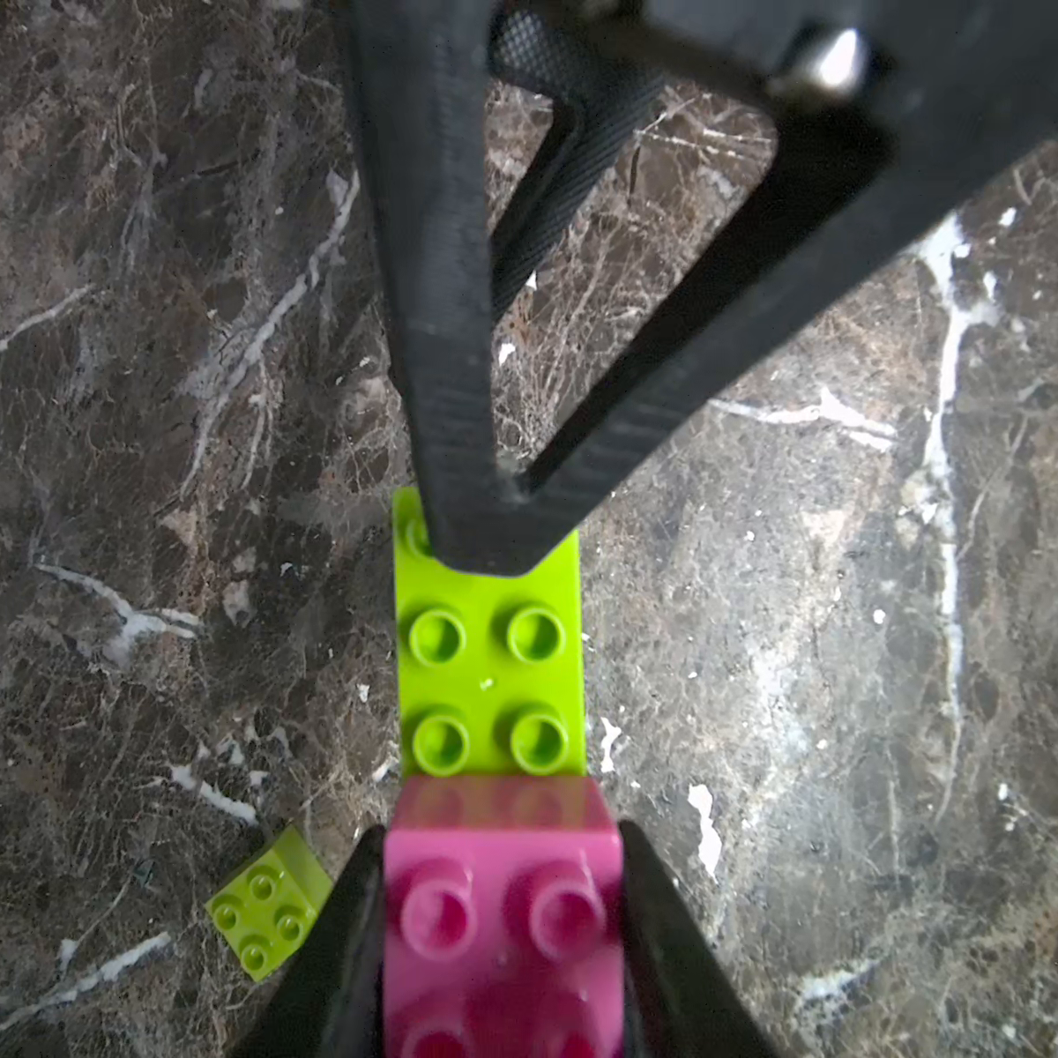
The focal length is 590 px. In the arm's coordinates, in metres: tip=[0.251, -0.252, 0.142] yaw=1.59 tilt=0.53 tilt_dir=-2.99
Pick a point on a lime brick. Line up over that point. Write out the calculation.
Lime brick: pixel (489, 633)
Where the gripper would land: (490, 849)
Error right in the picture ~ 0.001 m
Error up in the picture ~ 0.032 m
Picture right, in the arm's axes = (cos(yaw), sin(yaw)) = (cos(1.59), sin(1.59)) = (-0.019, 1.000)
Picture up, in the arm's axes = (-sin(yaw), cos(yaw)) = (-1.000, -0.019)
Move = error right * picture right + error up * picture up = 0.001 * (-0.019, 1.000) + 0.032 * (-1.000, -0.019) = (-0.032, 0.000) m
Target = tip + move = (0.251, -0.252) + (-0.032, 0.000) = (0.219, -0.252) m
Distance to move = sqrt((-0.032)**2 + 0.000**2) = 0.032 m
Lined up already (within 0.02 m)? 0.032 >= 0.02, so no
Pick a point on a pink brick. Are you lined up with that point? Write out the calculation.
Pink brick: pixel (501, 972)
Where the gripper would land: (490, 849)
Error right in the picture ~ 0.003 m
Error up in the picture ~ -0.006 m
Picture right, in the arm's axes = (cos(yaw), sin(yaw)) = (cos(1.59), sin(1.59)) = (-0.019, 1.000)
Picture up, in the arm's axes = (-sin(yaw), cos(yaw)) = (-1.000, -0.019)
Move = error right * picture right + error up * picture up = 0.003 * (-0.019, 1.000) + (-0.006) * (-1.000, -0.019) = (0.006, 0.003) m
Target = tip + move = (0.251, -0.252) + (0.006, 0.003) = (0.257, -0.249) m
Distance to move = sqrt(0.006**2 + 0.003**2) = 0.007 m
Lined up (within 0.02 m)? 0.007 < 0.02, so yes
